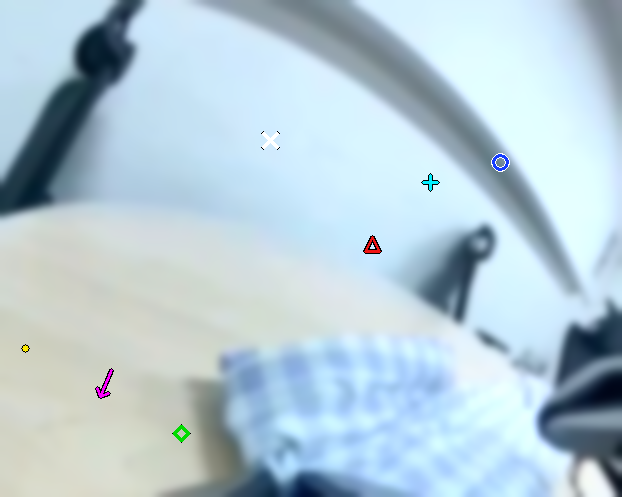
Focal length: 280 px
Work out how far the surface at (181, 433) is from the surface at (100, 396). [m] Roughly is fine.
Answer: 0.05 m
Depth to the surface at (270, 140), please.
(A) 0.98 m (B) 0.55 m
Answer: A
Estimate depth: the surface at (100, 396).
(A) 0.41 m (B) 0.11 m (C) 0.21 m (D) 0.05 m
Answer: B
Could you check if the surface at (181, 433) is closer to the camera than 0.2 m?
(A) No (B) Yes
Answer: B
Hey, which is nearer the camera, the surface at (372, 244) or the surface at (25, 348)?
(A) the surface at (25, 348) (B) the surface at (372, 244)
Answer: A
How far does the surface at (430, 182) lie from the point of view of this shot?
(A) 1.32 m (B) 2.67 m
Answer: A
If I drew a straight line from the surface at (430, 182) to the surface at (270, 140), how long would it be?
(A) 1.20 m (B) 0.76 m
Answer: B
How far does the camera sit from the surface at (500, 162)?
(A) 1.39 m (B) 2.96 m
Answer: A
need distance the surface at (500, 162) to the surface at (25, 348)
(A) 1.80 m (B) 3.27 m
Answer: A
